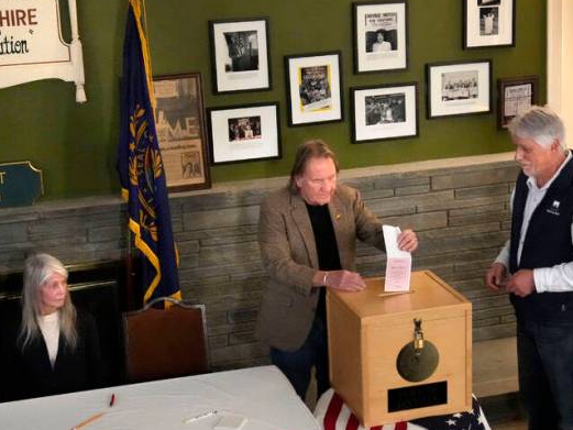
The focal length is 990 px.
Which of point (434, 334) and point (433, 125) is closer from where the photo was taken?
point (434, 334)

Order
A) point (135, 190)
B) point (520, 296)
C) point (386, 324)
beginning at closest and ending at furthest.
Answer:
point (386, 324) < point (520, 296) < point (135, 190)

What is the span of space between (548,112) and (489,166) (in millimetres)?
1764

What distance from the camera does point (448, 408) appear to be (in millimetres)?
3053

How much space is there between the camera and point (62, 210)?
4.55 meters

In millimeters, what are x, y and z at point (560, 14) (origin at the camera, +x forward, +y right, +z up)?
(5081, 1412, 1032)

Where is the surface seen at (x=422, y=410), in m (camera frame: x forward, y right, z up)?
(3.03, 0.42, -0.61)

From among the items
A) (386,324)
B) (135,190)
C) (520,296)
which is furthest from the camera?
(135,190)

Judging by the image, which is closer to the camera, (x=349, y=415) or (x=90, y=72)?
(x=349, y=415)

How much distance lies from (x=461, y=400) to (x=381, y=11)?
238 cm

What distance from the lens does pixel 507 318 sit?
5.29m

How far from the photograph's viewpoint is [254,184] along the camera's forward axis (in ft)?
15.8

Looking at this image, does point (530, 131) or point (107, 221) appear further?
point (107, 221)

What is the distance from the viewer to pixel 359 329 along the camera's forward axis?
2.93 meters

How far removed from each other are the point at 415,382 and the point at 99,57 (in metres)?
2.37

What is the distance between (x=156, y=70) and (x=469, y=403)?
7.61ft

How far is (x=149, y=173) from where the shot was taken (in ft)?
14.6

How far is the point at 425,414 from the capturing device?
3037mm

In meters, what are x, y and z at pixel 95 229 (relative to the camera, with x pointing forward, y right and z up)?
(4.63, -0.89, -0.07)

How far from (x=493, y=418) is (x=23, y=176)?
95.7 inches

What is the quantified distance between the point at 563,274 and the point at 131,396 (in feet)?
4.91

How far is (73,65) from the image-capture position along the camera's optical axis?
4.53 metres

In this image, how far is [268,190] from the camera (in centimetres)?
475
